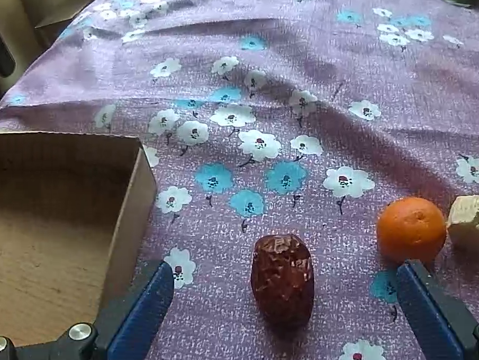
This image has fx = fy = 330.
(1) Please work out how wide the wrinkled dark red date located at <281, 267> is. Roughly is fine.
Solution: 3 cm
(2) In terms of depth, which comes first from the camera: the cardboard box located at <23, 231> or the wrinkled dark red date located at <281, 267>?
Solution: The wrinkled dark red date
